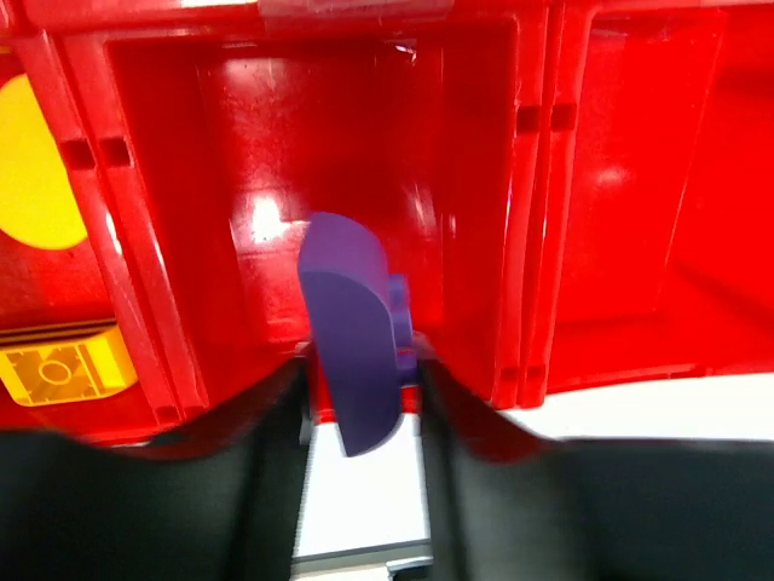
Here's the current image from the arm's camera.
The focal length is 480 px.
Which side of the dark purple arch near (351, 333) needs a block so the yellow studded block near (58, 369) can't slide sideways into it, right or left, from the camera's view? Left.
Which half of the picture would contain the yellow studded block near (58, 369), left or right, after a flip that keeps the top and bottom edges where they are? Right.
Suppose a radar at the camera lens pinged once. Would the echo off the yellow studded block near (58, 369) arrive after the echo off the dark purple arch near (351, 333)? Yes.
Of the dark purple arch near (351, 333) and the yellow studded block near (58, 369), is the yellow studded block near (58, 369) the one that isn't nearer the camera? Yes.
